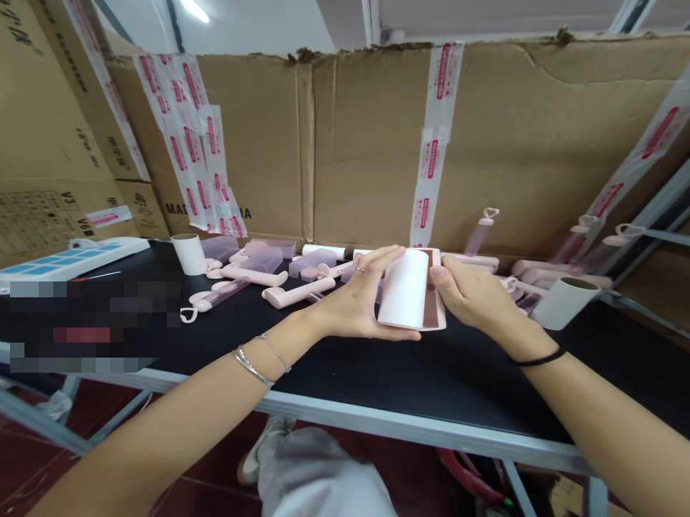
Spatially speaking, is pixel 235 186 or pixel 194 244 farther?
pixel 235 186

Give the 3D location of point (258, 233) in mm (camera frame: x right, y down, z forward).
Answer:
(-214, -80, 553)

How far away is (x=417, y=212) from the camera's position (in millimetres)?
487

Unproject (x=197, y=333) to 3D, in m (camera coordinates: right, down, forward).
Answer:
(-0.184, 0.125, 0.278)

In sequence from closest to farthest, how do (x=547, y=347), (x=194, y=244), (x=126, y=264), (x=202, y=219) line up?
(x=547, y=347) → (x=194, y=244) → (x=126, y=264) → (x=202, y=219)

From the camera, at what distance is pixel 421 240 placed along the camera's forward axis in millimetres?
519

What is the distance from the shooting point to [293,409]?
214mm

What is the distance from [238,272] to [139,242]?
1.060 feet

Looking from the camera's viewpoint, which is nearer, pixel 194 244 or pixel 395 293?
pixel 395 293

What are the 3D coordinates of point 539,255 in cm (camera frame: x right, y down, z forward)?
(42.4, -0.8, 51.7)

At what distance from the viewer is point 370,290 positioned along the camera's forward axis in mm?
230

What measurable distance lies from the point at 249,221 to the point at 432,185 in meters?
0.418

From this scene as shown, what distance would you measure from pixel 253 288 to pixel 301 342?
0.227 meters

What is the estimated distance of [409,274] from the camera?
9.34 inches

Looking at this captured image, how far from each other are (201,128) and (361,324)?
21.97 inches

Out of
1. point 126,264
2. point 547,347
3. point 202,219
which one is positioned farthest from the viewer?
point 202,219

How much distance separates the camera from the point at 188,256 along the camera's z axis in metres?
0.411

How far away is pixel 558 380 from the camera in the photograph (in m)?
0.202

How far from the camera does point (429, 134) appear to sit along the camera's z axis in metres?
0.405

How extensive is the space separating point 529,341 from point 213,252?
23.42 inches

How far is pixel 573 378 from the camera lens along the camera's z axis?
199 mm

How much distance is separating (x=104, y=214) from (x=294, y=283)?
52.1 centimetres

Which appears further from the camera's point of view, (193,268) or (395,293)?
(193,268)
